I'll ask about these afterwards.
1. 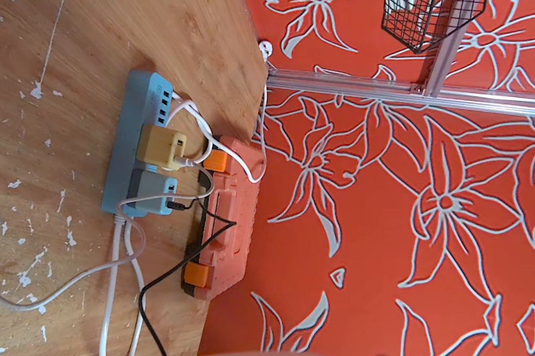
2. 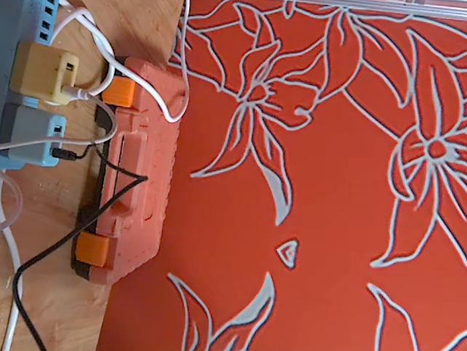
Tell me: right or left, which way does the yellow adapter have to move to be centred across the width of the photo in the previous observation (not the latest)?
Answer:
right
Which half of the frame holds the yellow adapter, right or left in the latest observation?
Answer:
left
